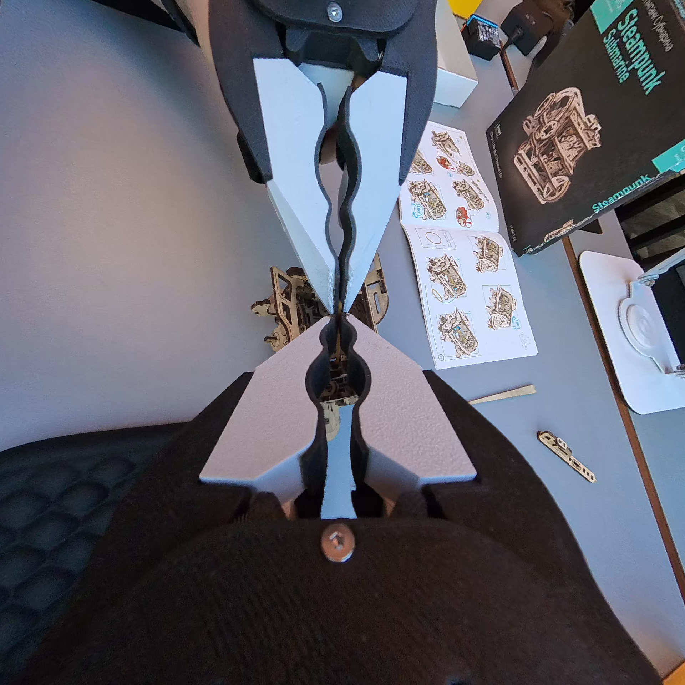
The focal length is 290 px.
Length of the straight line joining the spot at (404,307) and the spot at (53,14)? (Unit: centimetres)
About 35.1 cm.

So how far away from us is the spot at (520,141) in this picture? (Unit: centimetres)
About 34.5 cm.

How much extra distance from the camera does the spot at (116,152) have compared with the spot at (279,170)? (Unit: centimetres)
About 9.0 cm.

